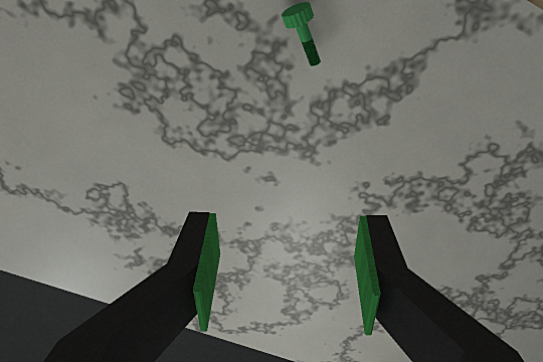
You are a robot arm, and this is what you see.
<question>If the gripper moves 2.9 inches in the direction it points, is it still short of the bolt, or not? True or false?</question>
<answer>False</answer>
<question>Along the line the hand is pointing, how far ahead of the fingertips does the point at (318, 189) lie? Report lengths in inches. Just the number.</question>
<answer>2.3</answer>
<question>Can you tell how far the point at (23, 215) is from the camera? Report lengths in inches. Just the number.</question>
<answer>8.4</answer>
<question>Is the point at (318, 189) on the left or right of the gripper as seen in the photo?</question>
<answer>right</answer>
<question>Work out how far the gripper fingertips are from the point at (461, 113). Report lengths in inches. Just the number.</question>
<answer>3.3</answer>
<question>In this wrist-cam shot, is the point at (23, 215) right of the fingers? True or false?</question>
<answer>False</answer>
